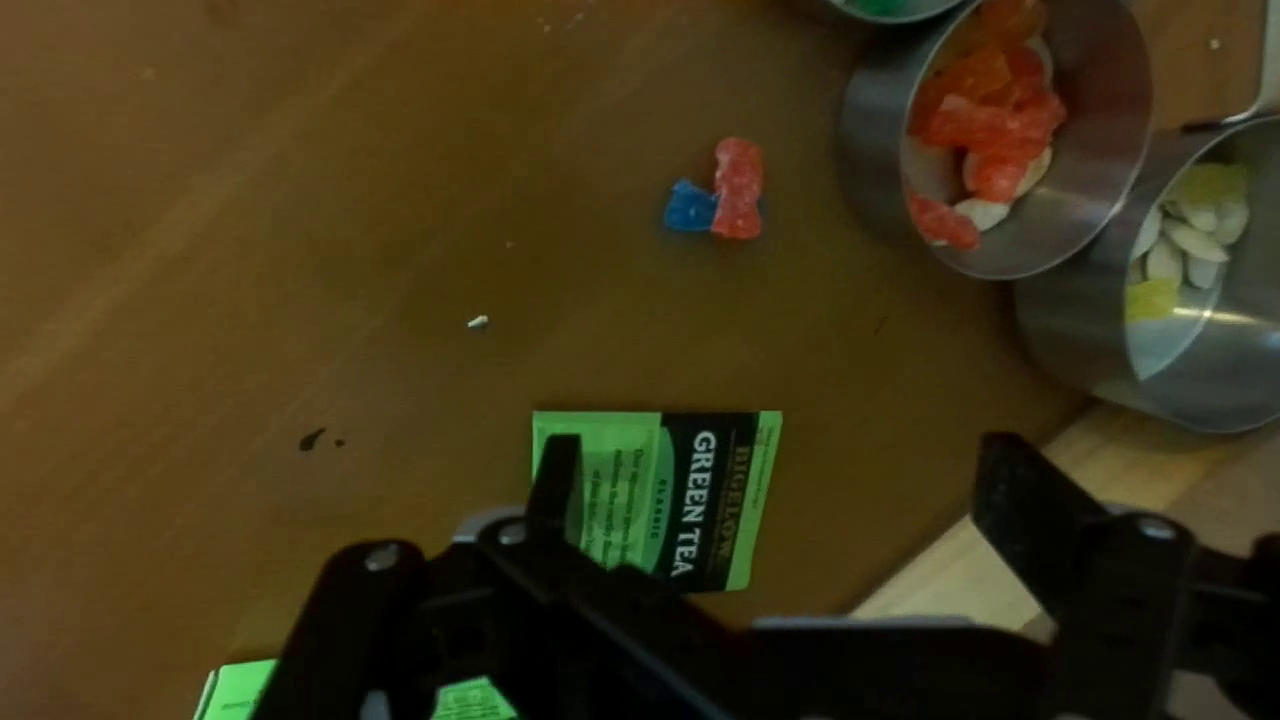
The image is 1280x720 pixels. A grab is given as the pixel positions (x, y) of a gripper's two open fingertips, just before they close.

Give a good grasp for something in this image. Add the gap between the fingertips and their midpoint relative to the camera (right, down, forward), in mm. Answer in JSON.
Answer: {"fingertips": [[628, 177], [785, 207]], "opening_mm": 44, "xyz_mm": [17, -45, 193]}

